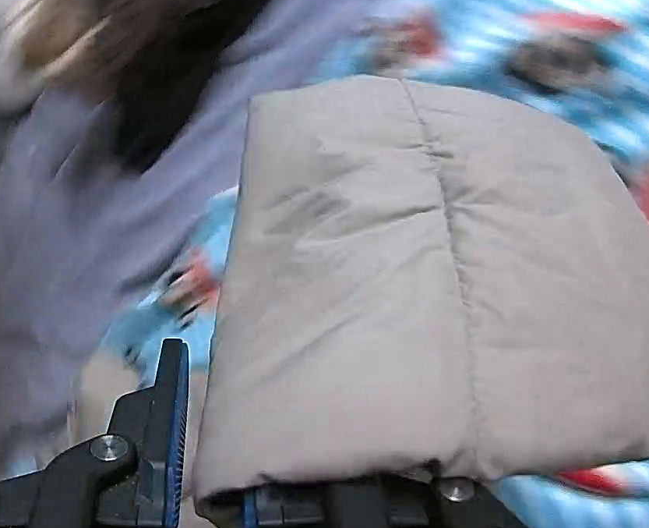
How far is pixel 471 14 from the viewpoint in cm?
28.9

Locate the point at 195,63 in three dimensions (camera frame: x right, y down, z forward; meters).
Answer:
(-0.142, -0.234, 0.510)

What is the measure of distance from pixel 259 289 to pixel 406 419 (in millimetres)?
42

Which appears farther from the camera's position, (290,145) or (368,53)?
(368,53)

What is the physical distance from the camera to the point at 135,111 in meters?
0.539

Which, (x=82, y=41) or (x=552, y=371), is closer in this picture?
(x=552, y=371)

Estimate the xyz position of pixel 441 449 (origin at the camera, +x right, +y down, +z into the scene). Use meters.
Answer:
(0.019, 0.029, 0.070)

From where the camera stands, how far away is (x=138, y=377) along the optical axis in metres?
0.411

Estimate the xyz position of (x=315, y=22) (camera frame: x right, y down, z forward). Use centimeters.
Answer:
(0.1, -22.7, 41.8)

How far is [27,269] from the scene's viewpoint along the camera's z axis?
75.8 cm

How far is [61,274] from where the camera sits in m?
0.645

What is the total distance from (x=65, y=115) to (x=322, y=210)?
1.154 metres

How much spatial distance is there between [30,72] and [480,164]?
1.869ft

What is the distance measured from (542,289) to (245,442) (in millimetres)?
69

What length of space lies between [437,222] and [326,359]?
39mm

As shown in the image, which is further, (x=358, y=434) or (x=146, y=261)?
(x=146, y=261)

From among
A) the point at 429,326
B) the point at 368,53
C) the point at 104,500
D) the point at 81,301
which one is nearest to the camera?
the point at 104,500

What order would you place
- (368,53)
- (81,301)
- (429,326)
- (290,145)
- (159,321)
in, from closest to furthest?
(429,326) → (290,145) → (368,53) → (159,321) → (81,301)

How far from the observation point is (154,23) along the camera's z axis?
47.0 cm

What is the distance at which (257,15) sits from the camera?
1.587ft

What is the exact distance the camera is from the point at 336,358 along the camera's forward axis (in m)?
0.081

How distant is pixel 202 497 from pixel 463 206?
0.260 feet

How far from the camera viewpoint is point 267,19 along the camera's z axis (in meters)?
0.475
